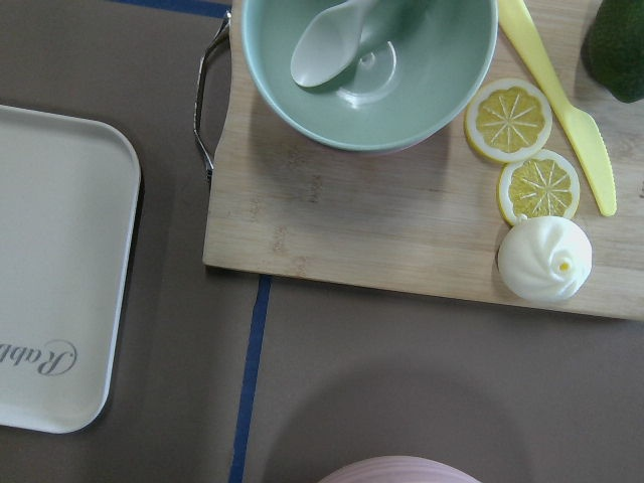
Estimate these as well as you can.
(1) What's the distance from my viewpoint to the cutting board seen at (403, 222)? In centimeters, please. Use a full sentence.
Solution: The cutting board seen at (403, 222) lies at roughly 32.5 cm from the camera.
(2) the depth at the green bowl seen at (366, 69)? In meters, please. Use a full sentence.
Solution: The estimated depth of the green bowl seen at (366, 69) from the camera is 0.300 m.
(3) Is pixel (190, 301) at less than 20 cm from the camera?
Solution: No.
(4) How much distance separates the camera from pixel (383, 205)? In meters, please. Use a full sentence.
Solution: Pixel (383, 205) lies at roughly 0.324 m from the camera.
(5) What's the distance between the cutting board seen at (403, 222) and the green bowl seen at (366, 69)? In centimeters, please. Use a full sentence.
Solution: The segment joining the cutting board seen at (403, 222) and the green bowl seen at (366, 69) has a length of 10.5 cm.
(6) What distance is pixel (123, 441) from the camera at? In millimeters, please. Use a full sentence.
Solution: The distance between the lens and pixel (123, 441) is 336 mm.
